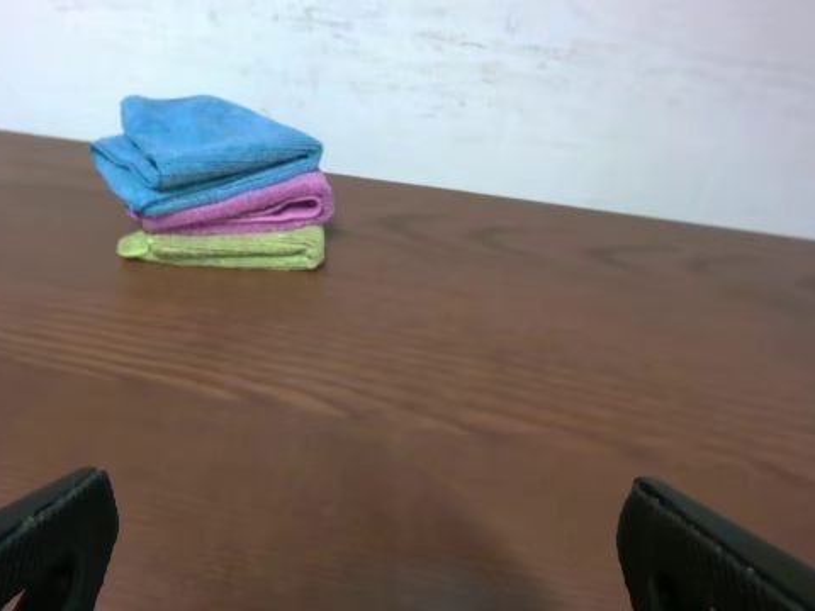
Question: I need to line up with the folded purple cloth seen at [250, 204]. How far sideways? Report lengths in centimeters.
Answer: left 8.8

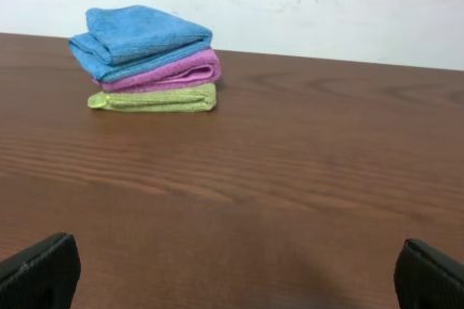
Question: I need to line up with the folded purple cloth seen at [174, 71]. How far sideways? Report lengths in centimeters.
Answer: left 7.6

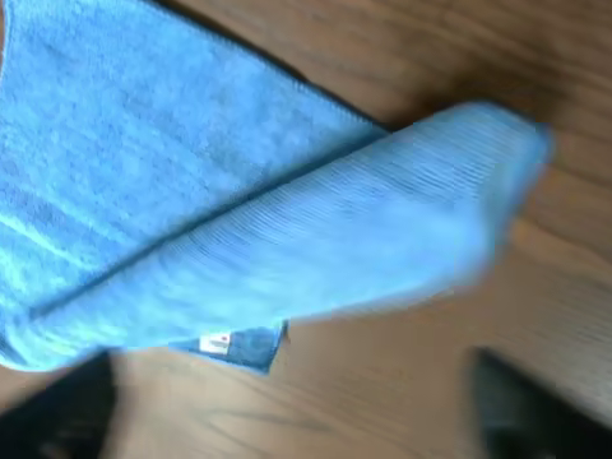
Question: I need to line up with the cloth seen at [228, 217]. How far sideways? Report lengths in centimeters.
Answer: left 3.3

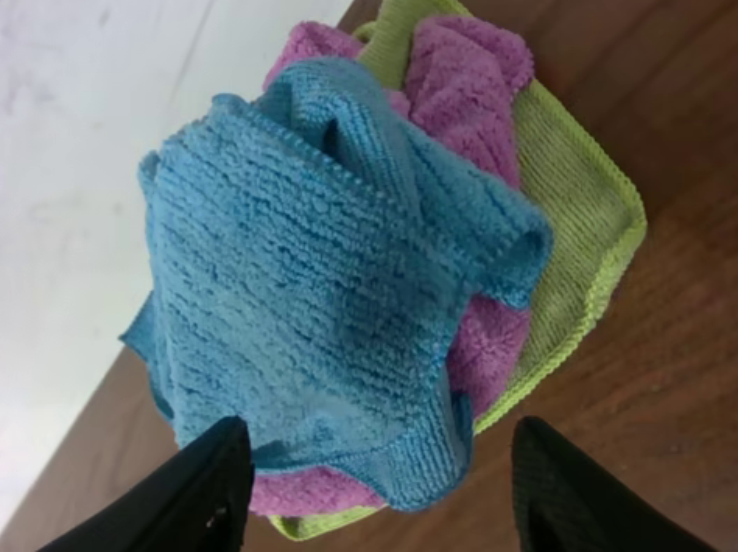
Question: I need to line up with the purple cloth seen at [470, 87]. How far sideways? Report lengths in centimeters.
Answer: right 3.1

